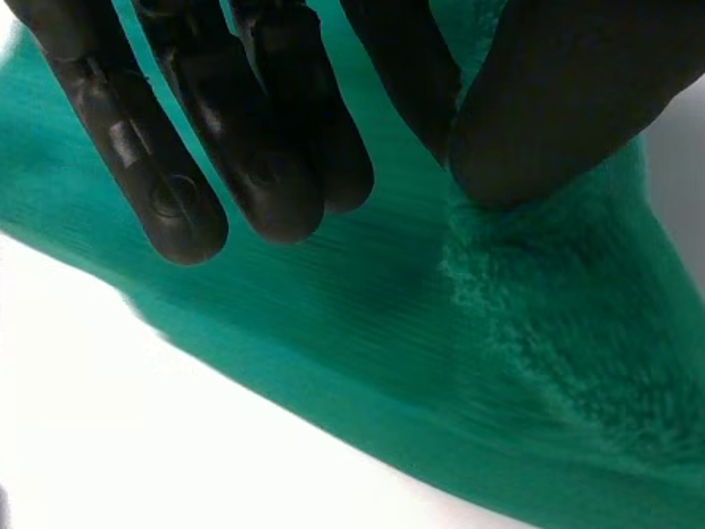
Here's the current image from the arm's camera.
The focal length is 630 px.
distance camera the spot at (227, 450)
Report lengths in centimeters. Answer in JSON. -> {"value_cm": 21.6}
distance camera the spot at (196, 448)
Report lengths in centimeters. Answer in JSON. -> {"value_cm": 22.2}
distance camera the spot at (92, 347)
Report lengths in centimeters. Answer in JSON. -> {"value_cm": 25.9}
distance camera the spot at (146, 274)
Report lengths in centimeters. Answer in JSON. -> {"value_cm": 24.5}
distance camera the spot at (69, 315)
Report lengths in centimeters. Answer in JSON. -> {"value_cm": 27.0}
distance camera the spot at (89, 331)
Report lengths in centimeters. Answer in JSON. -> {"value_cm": 26.1}
